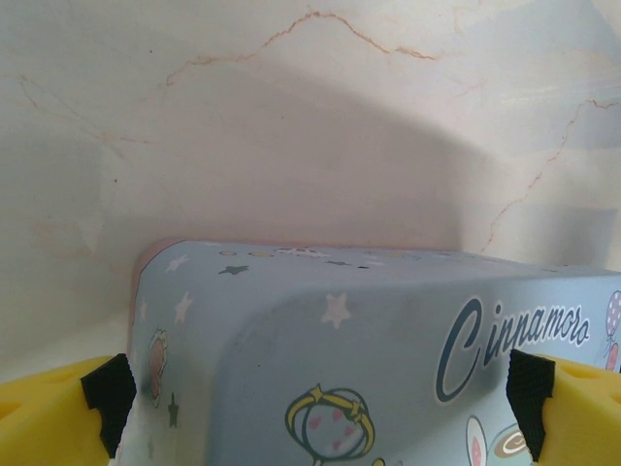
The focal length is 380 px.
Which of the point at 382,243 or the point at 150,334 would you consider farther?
the point at 382,243

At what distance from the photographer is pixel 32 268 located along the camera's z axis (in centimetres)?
10.1

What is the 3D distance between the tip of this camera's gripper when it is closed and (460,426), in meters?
0.041

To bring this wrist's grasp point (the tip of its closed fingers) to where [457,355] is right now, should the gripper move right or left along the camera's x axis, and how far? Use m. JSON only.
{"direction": "right", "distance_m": 0.035}

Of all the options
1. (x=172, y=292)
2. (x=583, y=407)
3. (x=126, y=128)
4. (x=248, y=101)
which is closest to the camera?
(x=583, y=407)

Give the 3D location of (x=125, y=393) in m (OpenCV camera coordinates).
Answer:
(-0.045, 0.040, 0.092)

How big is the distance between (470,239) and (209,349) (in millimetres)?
182

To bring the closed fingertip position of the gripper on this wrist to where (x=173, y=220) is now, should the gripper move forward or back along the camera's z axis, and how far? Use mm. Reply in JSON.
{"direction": "forward", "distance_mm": 27}

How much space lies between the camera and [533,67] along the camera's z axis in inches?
9.10

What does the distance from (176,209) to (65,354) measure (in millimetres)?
52

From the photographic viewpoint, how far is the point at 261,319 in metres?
0.065

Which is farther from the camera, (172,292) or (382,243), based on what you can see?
(382,243)

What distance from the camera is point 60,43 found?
0.099m

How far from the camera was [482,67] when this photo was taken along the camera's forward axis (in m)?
0.202

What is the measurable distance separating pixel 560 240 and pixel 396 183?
0.181 m

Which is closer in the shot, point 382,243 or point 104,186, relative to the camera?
point 104,186

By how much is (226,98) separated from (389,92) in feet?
0.250

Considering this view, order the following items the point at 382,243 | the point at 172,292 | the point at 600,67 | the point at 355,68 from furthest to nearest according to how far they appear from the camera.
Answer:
the point at 600,67 > the point at 382,243 > the point at 355,68 > the point at 172,292

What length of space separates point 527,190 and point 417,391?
204 millimetres

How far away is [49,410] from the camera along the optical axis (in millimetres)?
68

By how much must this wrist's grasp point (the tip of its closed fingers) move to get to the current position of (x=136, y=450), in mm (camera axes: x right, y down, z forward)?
(-46, 21, 2)

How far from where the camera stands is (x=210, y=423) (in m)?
0.062

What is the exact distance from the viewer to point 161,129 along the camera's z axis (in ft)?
0.378

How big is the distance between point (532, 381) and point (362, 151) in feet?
0.347

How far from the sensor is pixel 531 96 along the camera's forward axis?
233 millimetres

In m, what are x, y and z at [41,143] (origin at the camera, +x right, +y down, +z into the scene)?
(-0.071, -0.023, 0.099)

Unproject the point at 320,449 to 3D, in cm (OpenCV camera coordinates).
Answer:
(0.2, 4.2, 7.3)
